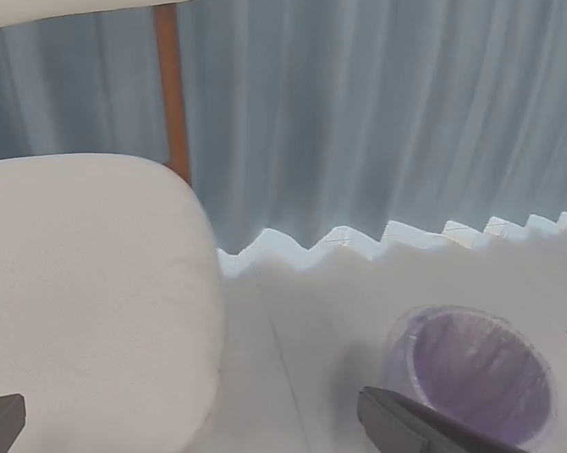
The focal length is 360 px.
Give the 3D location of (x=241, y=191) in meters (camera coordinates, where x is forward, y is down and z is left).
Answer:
(0.797, -0.078, 0.093)

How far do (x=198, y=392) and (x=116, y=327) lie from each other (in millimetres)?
69

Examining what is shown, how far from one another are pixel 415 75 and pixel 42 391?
878 millimetres

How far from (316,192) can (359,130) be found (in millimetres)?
199

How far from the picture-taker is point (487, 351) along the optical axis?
0.53 m

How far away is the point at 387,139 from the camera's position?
0.89 m

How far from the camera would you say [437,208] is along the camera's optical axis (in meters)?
1.06

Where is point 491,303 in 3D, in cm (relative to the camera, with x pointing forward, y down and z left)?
(92.1, 19.9, -56.5)

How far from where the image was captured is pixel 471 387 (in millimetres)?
528

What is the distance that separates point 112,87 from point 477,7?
85.8 centimetres

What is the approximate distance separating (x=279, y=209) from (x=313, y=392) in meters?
0.48

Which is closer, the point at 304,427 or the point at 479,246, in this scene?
the point at 304,427

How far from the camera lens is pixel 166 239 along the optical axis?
278 mm

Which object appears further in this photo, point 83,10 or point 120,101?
point 120,101

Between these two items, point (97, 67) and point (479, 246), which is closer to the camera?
point (97, 67)

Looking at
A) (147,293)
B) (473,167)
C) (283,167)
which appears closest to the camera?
(147,293)

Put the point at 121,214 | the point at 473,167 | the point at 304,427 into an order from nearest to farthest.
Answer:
the point at 121,214
the point at 304,427
the point at 473,167

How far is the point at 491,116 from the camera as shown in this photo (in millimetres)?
951

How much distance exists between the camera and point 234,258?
3.114ft

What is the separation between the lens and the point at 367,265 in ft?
3.26

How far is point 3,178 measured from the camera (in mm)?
333

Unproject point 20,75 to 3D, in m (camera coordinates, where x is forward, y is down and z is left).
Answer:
(0.508, -0.288, 0.471)

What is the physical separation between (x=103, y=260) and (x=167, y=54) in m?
0.28
